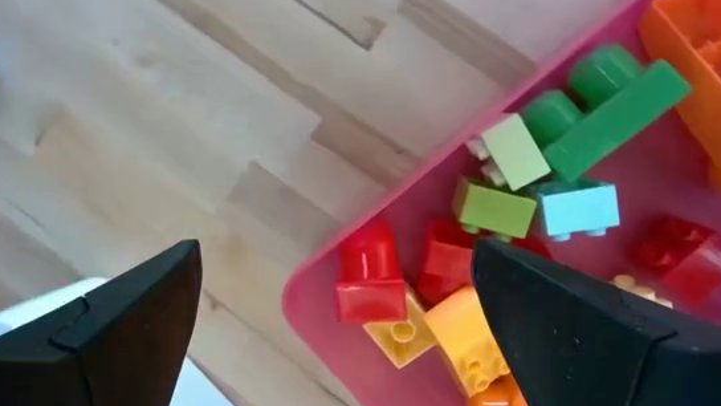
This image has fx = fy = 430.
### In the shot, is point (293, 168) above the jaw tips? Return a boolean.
true

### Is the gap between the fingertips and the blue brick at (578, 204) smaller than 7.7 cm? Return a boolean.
false

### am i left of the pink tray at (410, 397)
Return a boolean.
true

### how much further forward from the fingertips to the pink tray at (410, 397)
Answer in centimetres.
10.7

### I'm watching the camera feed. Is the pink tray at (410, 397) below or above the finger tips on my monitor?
below

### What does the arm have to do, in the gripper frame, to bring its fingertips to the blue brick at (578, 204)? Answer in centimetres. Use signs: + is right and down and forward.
(11.6, 2.1, 8.9)

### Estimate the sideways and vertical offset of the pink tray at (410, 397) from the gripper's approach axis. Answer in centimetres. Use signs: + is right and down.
(5.2, 15.6)

